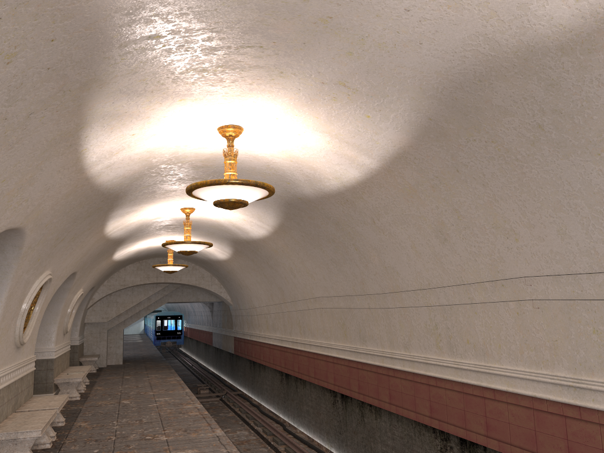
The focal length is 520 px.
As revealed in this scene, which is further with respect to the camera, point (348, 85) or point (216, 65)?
point (348, 85)

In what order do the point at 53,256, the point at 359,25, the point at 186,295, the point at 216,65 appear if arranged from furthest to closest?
1. the point at 186,295
2. the point at 53,256
3. the point at 216,65
4. the point at 359,25

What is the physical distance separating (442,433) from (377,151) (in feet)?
13.0

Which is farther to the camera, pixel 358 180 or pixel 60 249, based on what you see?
pixel 60 249

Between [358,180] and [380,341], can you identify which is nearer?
[358,180]

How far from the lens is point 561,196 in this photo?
4.41 metres

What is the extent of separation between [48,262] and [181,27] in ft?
18.5

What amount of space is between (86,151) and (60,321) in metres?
8.68

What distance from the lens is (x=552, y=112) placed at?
3.91m

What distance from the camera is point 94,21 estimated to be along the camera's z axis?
3.14m

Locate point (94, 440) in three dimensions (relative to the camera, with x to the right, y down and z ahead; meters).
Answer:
(-3.24, 3.33, 8.15)

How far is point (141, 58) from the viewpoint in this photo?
3.88 meters

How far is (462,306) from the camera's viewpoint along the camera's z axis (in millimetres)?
6344

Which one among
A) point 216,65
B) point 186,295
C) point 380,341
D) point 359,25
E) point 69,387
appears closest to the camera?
point 359,25

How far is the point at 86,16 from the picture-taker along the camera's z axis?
3.05 m

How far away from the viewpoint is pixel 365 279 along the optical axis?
8.58 metres

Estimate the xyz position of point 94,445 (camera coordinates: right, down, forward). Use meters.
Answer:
(-3.10, 3.27, 7.82)

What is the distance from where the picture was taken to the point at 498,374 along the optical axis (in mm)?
5815

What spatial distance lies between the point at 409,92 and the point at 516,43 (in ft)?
3.72

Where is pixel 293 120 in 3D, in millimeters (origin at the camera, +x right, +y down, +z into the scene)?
(-94, -1160, 5731)

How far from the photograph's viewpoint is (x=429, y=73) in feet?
13.9

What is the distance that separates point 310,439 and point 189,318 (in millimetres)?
25565

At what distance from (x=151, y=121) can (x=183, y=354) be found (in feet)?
116
